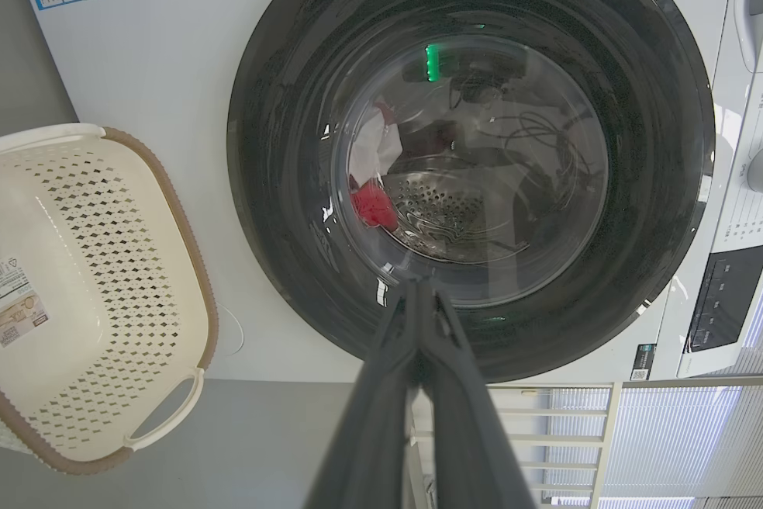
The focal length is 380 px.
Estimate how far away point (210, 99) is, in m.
0.378
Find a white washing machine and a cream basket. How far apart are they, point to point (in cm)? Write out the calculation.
White washing machine: at (167, 67), depth ≈ 36.8 cm
Cream basket: at (59, 291), depth ≈ 39.3 cm
Offset across the image ≈ 26.8 cm
Depth offset = 39.3 − 36.8 = 2.5 cm
Straight-line distance = √(offset across the image² + depth offset²) = √(26.8² + 2.5²) = 26.9 cm
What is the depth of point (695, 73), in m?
0.298
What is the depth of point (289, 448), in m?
0.880
